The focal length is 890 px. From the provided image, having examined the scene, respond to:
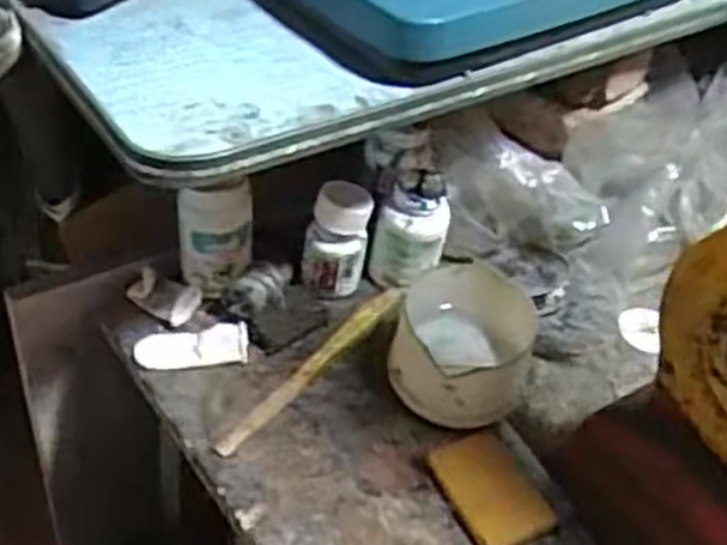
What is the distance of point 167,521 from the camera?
29.64 inches

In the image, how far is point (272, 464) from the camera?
54.0cm

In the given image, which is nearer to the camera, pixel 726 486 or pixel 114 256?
pixel 726 486

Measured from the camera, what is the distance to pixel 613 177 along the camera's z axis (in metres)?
0.668

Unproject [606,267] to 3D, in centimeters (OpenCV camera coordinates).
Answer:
(18.6, -0.4, 69.0)

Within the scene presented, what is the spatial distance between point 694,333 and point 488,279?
0.174 meters

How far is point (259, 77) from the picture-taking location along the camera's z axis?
1.654 feet

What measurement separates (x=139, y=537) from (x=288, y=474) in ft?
0.921

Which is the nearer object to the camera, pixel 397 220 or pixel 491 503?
pixel 491 503

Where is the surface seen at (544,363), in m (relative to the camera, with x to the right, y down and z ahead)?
(0.124, 0.062, 0.623)

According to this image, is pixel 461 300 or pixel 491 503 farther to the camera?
pixel 461 300

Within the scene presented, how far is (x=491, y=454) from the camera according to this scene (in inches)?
21.91

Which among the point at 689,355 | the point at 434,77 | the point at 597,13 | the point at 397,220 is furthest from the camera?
the point at 397,220

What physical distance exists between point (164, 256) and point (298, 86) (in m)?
0.186

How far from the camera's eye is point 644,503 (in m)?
0.507

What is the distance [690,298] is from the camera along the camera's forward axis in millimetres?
446

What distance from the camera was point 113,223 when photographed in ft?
1.981

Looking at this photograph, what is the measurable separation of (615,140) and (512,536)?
29.7 cm

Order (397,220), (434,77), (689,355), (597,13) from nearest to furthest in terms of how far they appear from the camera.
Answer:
(689,355) → (434,77) → (597,13) → (397,220)

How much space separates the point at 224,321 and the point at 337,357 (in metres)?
0.080

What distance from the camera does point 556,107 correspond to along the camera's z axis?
0.668 meters

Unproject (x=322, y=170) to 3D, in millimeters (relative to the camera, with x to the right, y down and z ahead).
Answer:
(-30, -74, 646)

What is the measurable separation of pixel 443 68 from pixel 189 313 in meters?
0.243
